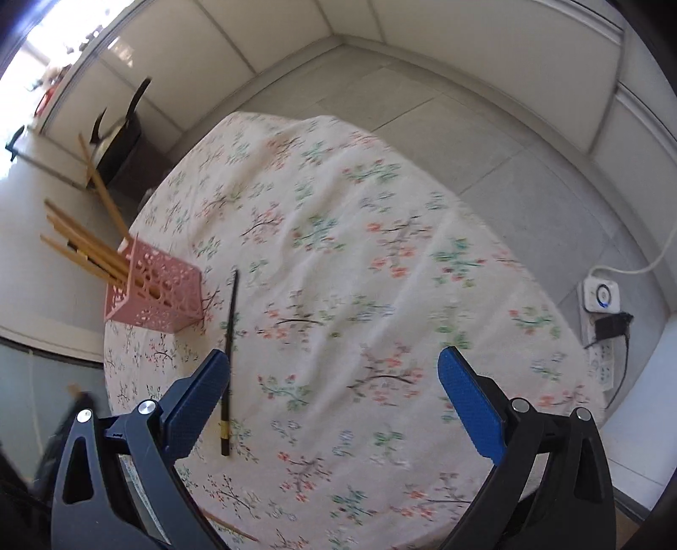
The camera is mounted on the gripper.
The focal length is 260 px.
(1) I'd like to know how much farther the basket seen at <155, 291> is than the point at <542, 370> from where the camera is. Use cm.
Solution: 8.1 cm
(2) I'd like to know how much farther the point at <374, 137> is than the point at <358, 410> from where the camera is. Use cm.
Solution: 7.7 cm
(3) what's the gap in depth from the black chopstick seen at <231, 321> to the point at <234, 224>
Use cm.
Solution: 4.3 cm
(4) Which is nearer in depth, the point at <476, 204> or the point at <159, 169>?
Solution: the point at <476, 204>
